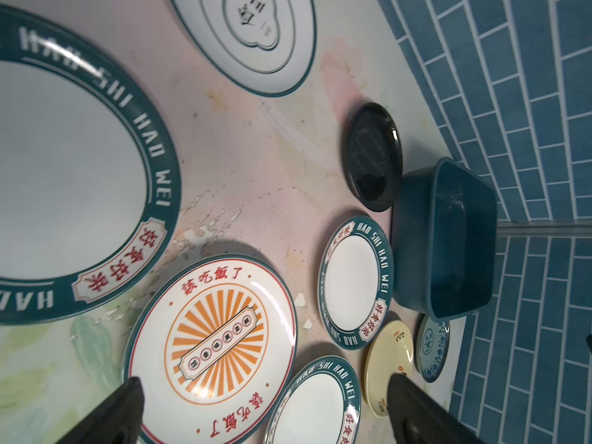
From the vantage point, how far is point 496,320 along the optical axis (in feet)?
2.498

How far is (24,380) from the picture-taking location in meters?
0.140

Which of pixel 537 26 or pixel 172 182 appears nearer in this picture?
pixel 172 182

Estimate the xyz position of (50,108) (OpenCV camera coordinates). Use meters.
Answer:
(-0.173, -0.075, 0.160)

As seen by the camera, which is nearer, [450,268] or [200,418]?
[200,418]

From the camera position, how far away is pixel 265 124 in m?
0.287

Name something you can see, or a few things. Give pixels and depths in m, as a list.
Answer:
- lettered plate (33, 166): 0.152 m

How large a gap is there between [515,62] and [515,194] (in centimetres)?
37.1

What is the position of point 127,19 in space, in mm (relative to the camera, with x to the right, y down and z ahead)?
(-137, -152, 198)

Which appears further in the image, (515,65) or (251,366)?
(515,65)

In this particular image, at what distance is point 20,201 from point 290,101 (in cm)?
27.1

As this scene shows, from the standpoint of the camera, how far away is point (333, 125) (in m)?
0.365

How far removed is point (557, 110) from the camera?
539mm

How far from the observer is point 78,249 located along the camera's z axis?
16.6 cm

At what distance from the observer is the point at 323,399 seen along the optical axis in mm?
339

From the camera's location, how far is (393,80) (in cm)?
47.7

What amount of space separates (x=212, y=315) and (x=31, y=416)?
0.141 m

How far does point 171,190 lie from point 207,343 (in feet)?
0.456
